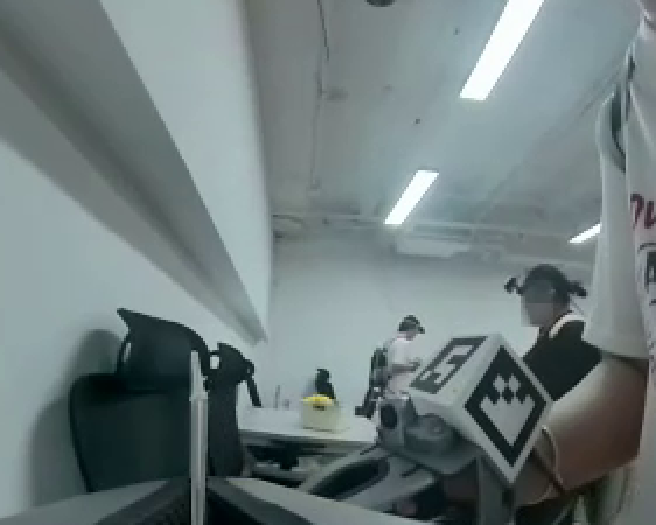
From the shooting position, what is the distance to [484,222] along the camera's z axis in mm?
5018

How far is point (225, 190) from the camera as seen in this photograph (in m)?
1.218

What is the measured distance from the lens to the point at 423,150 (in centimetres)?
374.5

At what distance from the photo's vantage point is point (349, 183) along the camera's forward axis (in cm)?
419.3

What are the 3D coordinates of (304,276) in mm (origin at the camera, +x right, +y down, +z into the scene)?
(-315, 191, 5002)

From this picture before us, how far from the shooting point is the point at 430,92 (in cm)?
297.8

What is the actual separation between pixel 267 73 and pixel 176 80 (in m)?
2.161

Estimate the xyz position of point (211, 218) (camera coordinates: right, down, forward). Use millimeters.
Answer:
(-336, -138, 1007)

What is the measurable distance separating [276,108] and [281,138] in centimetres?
41.6

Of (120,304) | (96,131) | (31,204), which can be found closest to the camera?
(31,204)

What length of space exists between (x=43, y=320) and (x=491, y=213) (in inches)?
206.20

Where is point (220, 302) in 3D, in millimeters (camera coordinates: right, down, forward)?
(-619, 230, 2005)

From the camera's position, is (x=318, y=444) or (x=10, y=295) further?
(x=318, y=444)

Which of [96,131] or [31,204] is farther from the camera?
[96,131]

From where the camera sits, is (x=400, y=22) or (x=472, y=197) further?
(x=472, y=197)

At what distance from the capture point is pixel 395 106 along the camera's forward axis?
311.2 cm

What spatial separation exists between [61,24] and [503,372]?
611mm

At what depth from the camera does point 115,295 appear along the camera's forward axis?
69.1 cm

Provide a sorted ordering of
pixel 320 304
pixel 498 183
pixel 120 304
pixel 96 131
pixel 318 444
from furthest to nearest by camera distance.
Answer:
pixel 320 304 → pixel 498 183 → pixel 318 444 → pixel 120 304 → pixel 96 131

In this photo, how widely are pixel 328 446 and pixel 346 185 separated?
3184mm

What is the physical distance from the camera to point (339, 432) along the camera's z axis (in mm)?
1737

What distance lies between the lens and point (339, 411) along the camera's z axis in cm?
184.2

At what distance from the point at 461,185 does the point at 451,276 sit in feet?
5.009
